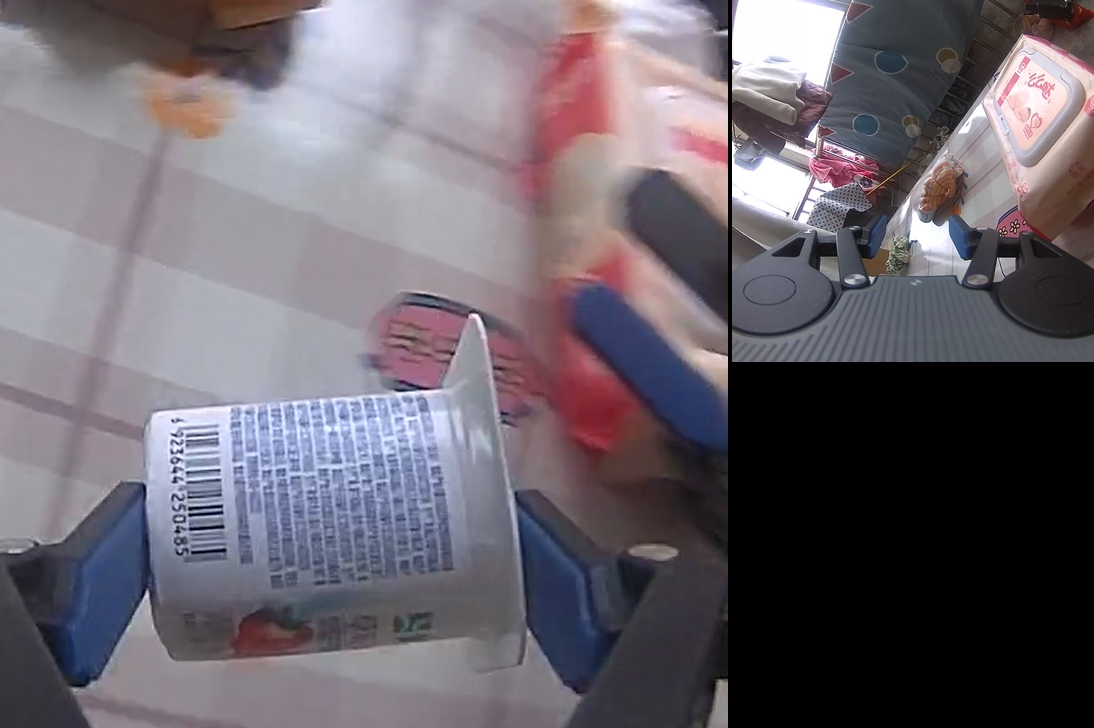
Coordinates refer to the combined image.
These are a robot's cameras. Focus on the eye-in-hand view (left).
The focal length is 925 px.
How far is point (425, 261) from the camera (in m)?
0.334
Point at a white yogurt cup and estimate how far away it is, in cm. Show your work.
Location: (346, 526)
Edges: (146, 521), (512, 495)
Size in pixels = sqrt((512 - 146)^2 + (521 - 495)^2) = 367 px
Real size: about 5.2 cm
Depth = focal length * real size / size in pixels = 925 * 5.2 / 367 = 13.1 cm
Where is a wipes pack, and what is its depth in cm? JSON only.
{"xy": [581, 142], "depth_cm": 34.9}
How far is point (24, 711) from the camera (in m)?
0.068
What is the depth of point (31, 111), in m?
0.291
